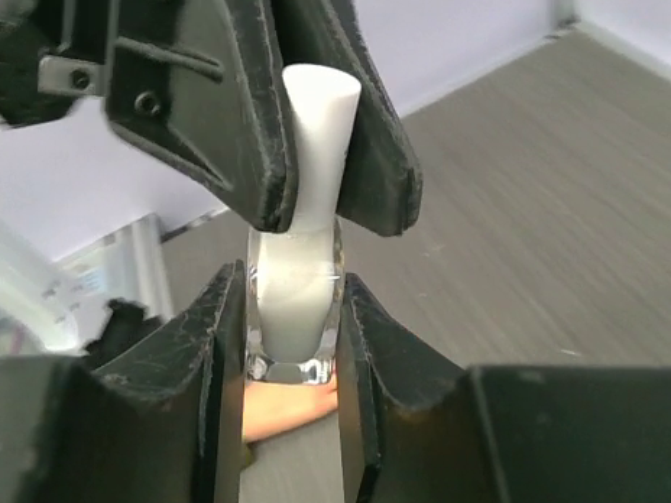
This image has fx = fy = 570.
Input: camera to the cap seen at [320, 136] distance pls
A. 0.11 metres
B. 0.07 metres
Output: A
Input: Is the point at [431, 369] at less than 0.11 metres from the camera?
A. Yes
B. No
Output: A
Input: Distance of the point at [479, 214] from the lens?
A. 0.68 metres
B. 0.44 metres
Output: A
Input: Of the point at [26, 304] and the point at [16, 110], which sits deeper in the scene?
A. the point at [26, 304]
B. the point at [16, 110]
Output: A
Input: Find the real distance, not the image one, between the point at [654, 201] and the cap seen at [320, 136].
A. 1.31 metres
B. 0.62 metres
Output: B
Input: depth check: the point at [308, 28] vs the point at [363, 278], which is farther
A. the point at [308, 28]
B. the point at [363, 278]
Output: B
Input: What's the camera's distance to the point at [654, 201]?
A. 0.16 metres
B. 0.40 metres
C. 0.62 metres
D. 0.26 metres
Output: C
